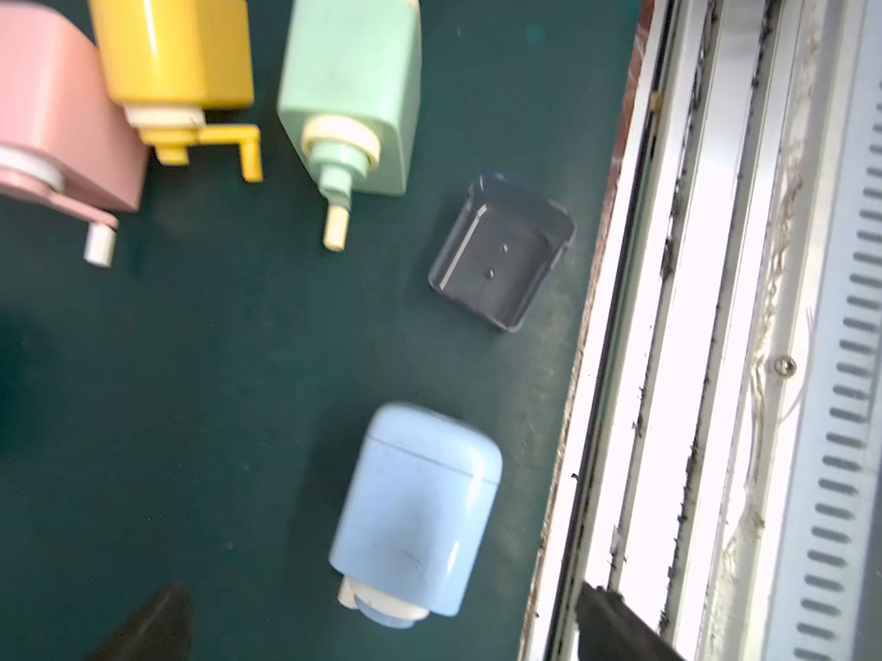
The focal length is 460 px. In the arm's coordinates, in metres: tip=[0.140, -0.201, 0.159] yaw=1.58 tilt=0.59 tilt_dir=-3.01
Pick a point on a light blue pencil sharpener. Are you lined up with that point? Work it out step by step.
Light blue pencil sharpener: pixel (419, 500)
Spot straight below the gripper: (405, 527)
Gap right in the image ≈ 0.005 m
Gap up in the image ≈ 0.009 m
Image right, in the arm's axes = (cos(yaw), sin(yaw)) = (cos(1.58), sin(1.58)) = (-0.009, 1.000)
Image up, in the arm's axes = (-sin(yaw), cos(yaw)) = (-1.000, -0.009)
Move = gap right * image right + gap up * image up = 0.005 * (-0.009, 1.000) + 0.009 * (-1.000, -0.009) = (-0.009, 0.005) m
New position = tip + move = (0.140, -0.201) + (-0.009, 0.005) = (0.131, -0.196) m
Length of the move = sqrt((-0.009)^2 + 0.005^2) = 0.010 m
Lined up (within 0.02 m)? 0.010 < 0.02, so yes
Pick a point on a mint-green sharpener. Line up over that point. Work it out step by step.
Mint-green sharpener: pixel (351, 80)
Spot straight below the gripper: (405, 527)
Gap right in the image ≈ -0.020 m
Gap up in the image ≈ 0.164 m
Image right, in the arm's axes = (cos(yaw), sin(yaw)) = (cos(1.58), sin(1.58)) = (-0.009, 1.000)
Image up, in the arm's axes = (-sin(yaw), cos(yaw)) = (-1.000, -0.009)
Move = gap right * image right + gap up * image up = -0.020 * (-0.009, 1.000) + 0.164 * (-1.000, -0.009) = (-0.164, -0.021) m
New position = tip + move = (0.140, -0.201) + (-0.164, -0.021) = (-0.024, -0.222) m
Length of the move = sqrt((-0.164)^2 + (-0.021)^2) = 0.165 m
Lined up to begin with (within 0.02 m)? 0.165 >= 0.02, so no
